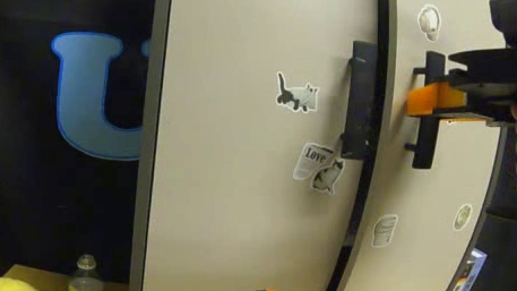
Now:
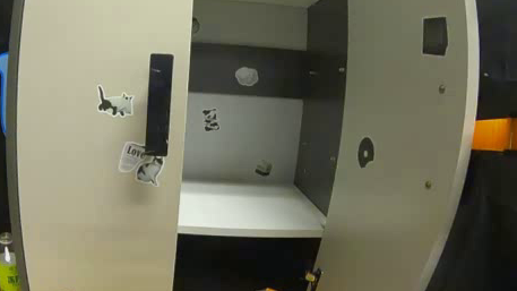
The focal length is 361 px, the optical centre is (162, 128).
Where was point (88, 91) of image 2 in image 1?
[265, 78]
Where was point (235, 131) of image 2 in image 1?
hidden
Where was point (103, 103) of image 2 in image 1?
[283, 94]
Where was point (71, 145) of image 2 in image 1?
[235, 145]
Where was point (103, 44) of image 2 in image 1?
[284, 23]
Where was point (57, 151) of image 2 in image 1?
[214, 152]
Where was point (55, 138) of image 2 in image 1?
[215, 136]
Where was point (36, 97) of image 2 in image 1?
[192, 82]
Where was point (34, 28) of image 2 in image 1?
out of view
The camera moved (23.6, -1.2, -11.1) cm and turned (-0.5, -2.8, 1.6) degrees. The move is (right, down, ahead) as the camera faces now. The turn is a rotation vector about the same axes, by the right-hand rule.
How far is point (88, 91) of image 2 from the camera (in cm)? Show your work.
Match in image 1: (265, 78)
Lens distortion: too large to triangulate
Depth ≈ 49.7 cm
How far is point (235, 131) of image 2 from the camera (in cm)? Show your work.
Match in image 1: hidden, so can't triangulate
Depth ≈ 78.7 cm
